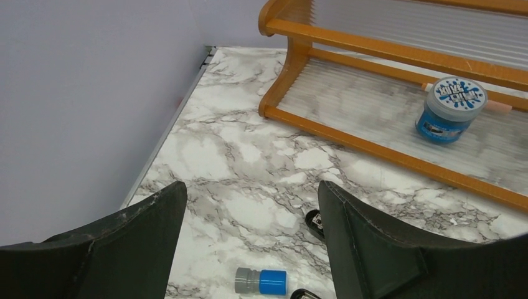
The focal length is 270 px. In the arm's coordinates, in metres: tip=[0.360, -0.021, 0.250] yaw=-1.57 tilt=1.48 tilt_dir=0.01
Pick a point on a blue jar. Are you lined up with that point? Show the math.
Blue jar: at (457, 96)
Going straight down, the gripper lands at: (280, 270)
Error right in the picture ≈ 0.241 m
Error up in the picture ≈ 0.184 m
Picture right, in the arm's axes = (cos(yaw), sin(yaw)) = (cos(-1.57), sin(-1.57)) = (0.001, -1.000)
Picture up, in the arm's axes = (-sin(yaw), cos(yaw)) = (1.000, 0.001)
Move = error right × picture right + error up × picture up = 0.241 × (0.001, -1.000) + 0.184 × (1.000, 0.001) = (0.184, -0.241) m
Goal = tip + move = (0.360, -0.021) + (0.184, -0.241) = (0.544, -0.262) m
Length of the move = √(0.184² + (-0.241)²) = 0.303 m
Lined up (within 0.02 m)? 0.303 ≥ 0.02, so no
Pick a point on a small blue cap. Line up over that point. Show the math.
Small blue cap: at (272, 284)
Going straight down, the gripper lands at: (280, 270)
Error right in the picture ≈ -0.010 m
Error up in the picture ≈ -0.017 m
Picture right, in the arm's axes = (cos(yaw), sin(yaw)) = (cos(-1.57), sin(-1.57)) = (0.001, -1.000)
Picture up, in the arm's axes = (-sin(yaw), cos(yaw)) = (1.000, 0.001)
Move = error right × picture right + error up × picture up = -0.010 × (0.001, -1.000) + (-0.017) × (1.000, 0.001) = (-0.017, 0.010) m
Goal = tip + move = (0.360, -0.021) + (-0.017, 0.010) = (0.343, -0.011) m
Length of the move = √((-0.017)² + 0.010²) = 0.01972 m
Lined up to begin with (within 0.02 m)? 0.01972 < 0.02, so yes
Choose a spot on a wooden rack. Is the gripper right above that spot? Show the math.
Wooden rack: at (305, 34)
Going straight down, the gripper lands at: (280, 270)
Error right in the picture ≈ 0.052 m
Error up in the picture ≈ 0.248 m
Picture right, in the arm's axes = (cos(yaw), sin(yaw)) = (cos(-1.57), sin(-1.57)) = (0.001, -1.000)
Picture up, in the arm's axes = (-sin(yaw), cos(yaw)) = (1.000, 0.001)
Move = error right × picture right + error up × picture up = 0.052 × (0.001, -1.000) + 0.248 × (1.000, 0.001) = (0.248, -0.052) m
Goal = tip + move = (0.360, -0.021) + (0.248, -0.052) = (0.608, -0.073) m
Length of the move = √(0.248² + (-0.052)²) = 0.253 m
Lined up (within 0.02 m)? 0.253 ≥ 0.02, so no
